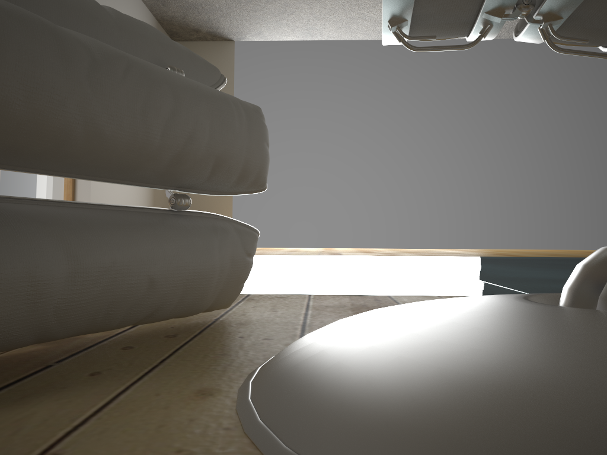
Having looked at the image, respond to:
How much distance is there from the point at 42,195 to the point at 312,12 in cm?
326

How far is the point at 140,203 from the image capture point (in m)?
5.18

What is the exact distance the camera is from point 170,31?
5.96 m

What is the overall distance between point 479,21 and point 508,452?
0.48m

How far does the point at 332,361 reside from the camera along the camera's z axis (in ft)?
1.07

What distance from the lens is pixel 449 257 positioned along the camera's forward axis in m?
3.24

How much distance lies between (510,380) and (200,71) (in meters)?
0.61

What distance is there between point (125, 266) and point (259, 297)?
508 millimetres

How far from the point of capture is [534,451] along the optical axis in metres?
0.21

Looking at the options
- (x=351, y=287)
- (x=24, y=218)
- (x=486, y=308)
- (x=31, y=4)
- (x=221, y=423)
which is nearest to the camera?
(x=221, y=423)

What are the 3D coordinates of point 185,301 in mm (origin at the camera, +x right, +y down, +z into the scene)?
(-134, 102, 597)

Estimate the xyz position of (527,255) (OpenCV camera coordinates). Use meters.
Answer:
(1.58, 0.31, 3.71)

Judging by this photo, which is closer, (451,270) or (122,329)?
(122,329)

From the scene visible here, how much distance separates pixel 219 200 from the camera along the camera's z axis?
6.15 meters

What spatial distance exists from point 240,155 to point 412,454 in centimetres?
46

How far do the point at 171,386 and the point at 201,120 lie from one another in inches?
11.2

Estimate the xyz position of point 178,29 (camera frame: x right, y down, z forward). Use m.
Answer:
(-1.40, -2.05, 5.91)

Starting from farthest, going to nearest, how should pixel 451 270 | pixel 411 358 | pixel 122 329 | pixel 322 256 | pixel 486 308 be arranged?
pixel 322 256 > pixel 451 270 > pixel 122 329 > pixel 486 308 > pixel 411 358

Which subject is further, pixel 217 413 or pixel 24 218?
pixel 24 218

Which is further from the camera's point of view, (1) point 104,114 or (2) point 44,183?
(2) point 44,183

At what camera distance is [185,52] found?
0.72 metres

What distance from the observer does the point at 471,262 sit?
258cm

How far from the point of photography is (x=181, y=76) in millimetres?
575
